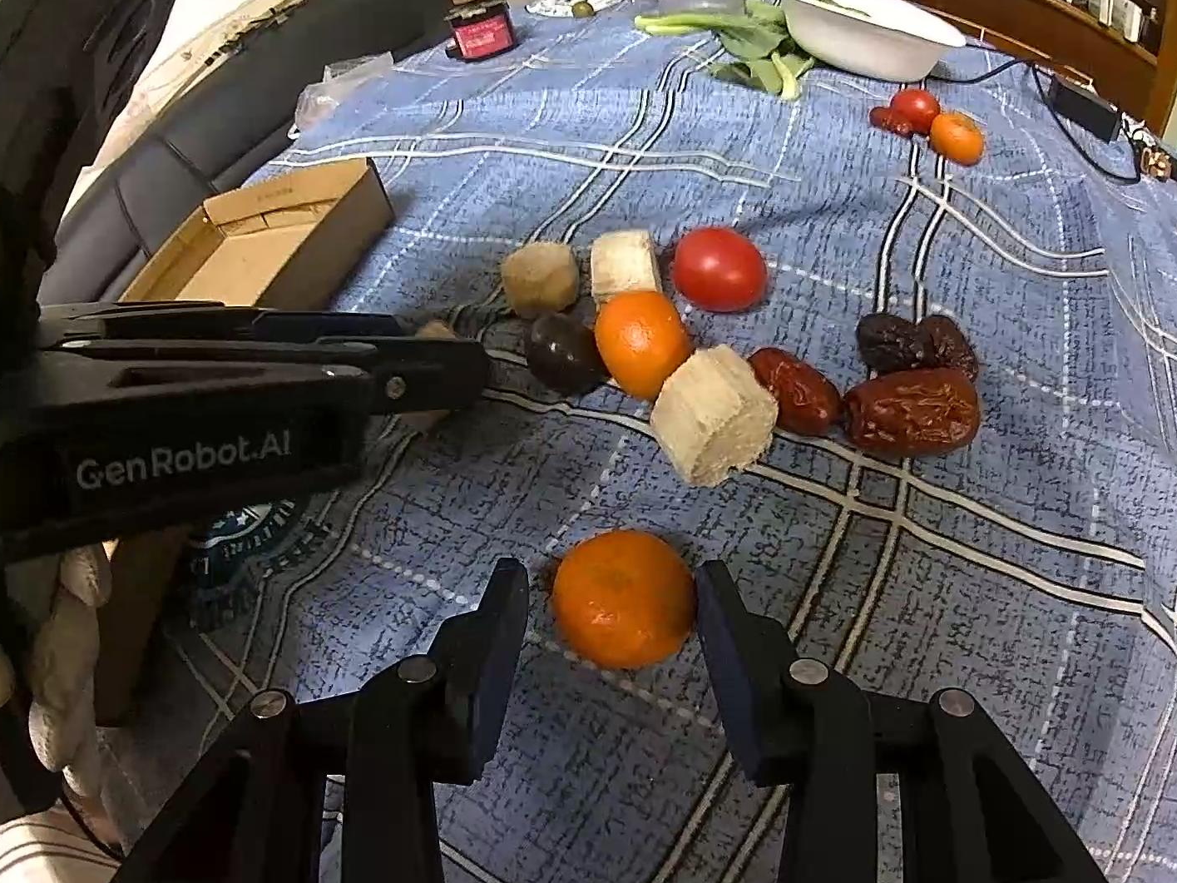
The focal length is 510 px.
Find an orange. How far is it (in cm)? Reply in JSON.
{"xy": [621, 598], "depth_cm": 10.6}
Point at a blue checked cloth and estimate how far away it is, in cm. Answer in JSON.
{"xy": [988, 573], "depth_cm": 11.3}
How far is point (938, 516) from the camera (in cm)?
12.5
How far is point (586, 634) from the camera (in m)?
0.108
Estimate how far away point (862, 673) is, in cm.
11.0
